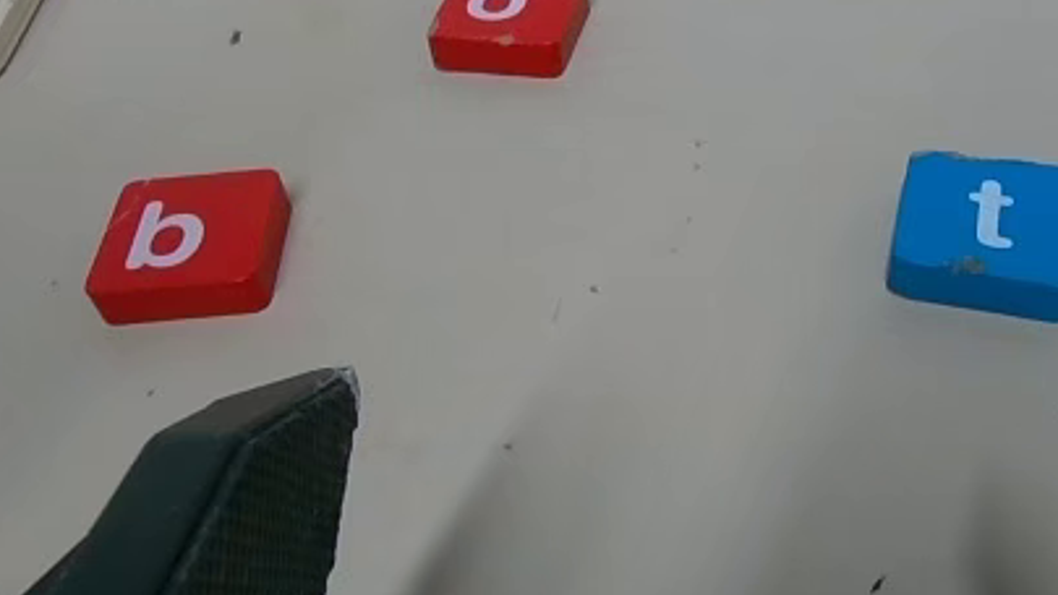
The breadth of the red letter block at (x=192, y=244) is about 0.033 m.
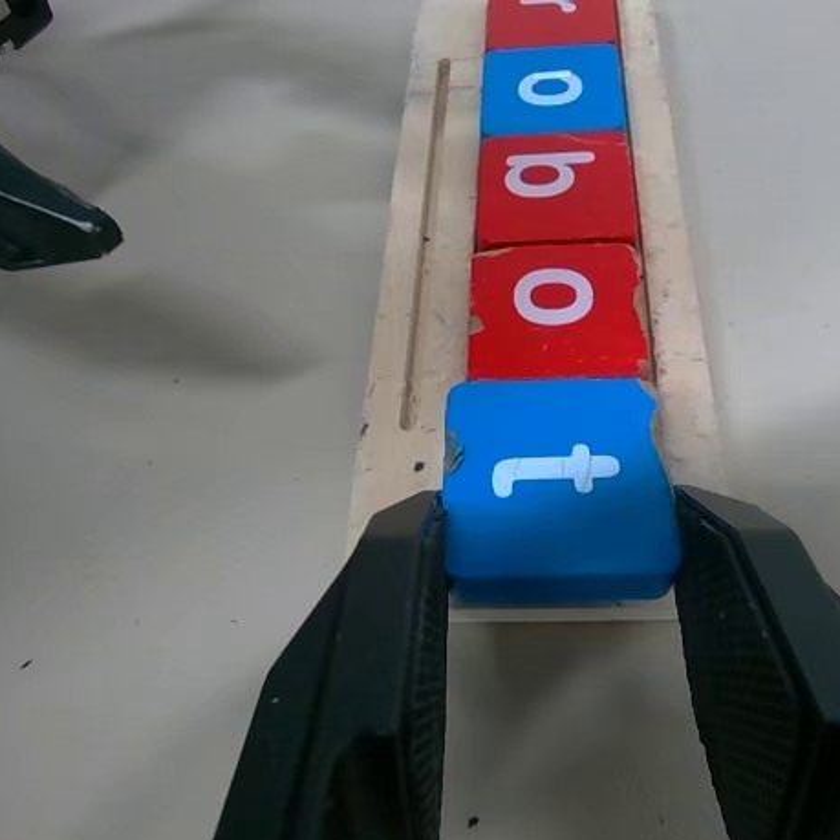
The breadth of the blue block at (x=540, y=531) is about 0.029 m.
